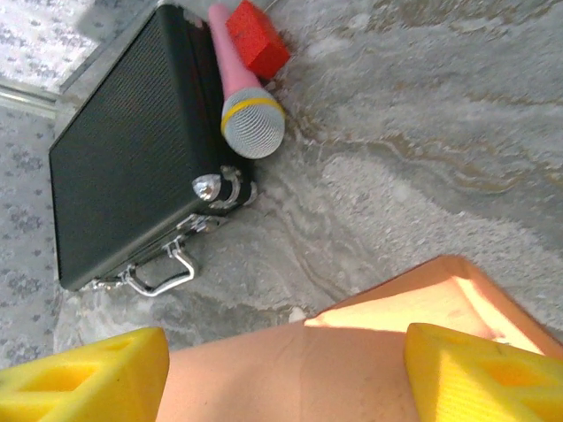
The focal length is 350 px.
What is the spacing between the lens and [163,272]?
0.40 metres

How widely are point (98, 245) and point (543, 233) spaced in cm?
37.9

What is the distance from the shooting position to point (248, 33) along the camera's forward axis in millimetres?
292

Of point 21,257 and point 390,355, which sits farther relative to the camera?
point 21,257

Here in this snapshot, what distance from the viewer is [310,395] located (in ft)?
0.32

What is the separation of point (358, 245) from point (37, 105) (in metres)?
0.71

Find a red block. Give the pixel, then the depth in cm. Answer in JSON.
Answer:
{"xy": [257, 35], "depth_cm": 28.6}

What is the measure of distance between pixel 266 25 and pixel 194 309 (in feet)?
0.92

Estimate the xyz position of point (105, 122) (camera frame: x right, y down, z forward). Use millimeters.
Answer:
(-188, -94, 367)

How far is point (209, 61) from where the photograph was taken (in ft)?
1.04

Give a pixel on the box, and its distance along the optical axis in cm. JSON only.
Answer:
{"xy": [388, 304], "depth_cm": 10.2}

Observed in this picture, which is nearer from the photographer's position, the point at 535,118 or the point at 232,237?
the point at 535,118

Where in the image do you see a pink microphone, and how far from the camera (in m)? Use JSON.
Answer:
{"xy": [246, 114], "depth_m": 0.261}

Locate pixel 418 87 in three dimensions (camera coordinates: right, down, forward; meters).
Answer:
(0.091, -0.083, 0.229)

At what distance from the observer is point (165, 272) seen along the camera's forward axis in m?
0.39

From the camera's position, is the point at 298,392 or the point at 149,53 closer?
the point at 298,392

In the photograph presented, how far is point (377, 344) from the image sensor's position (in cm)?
9.8

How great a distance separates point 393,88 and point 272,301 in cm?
19.1

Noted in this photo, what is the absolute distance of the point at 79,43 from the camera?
55.9cm

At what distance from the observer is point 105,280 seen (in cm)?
40.4
